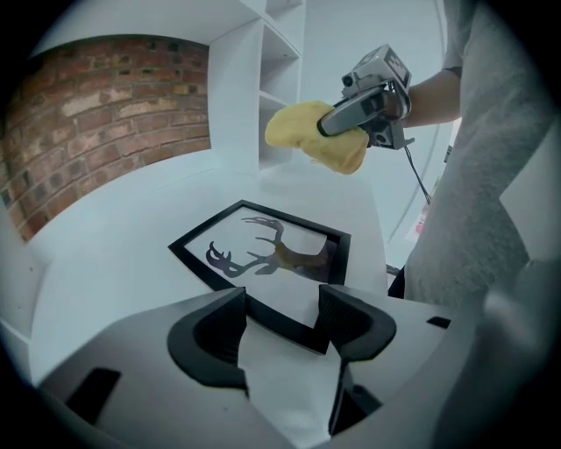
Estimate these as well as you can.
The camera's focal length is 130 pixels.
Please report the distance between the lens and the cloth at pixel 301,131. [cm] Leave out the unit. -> 13.8
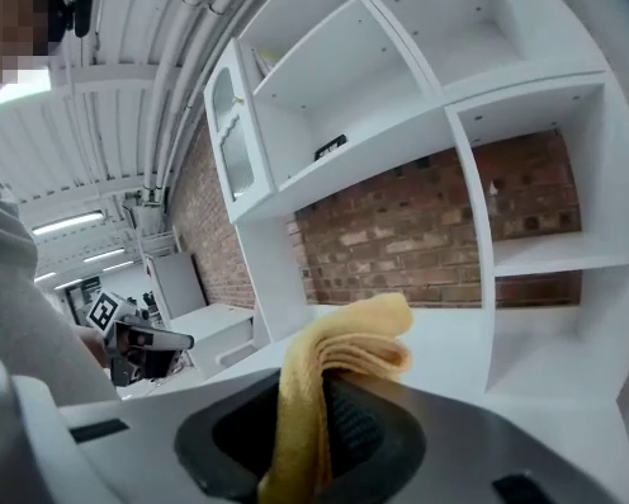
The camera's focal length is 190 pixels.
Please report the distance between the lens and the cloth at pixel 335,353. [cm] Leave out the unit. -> 9.4
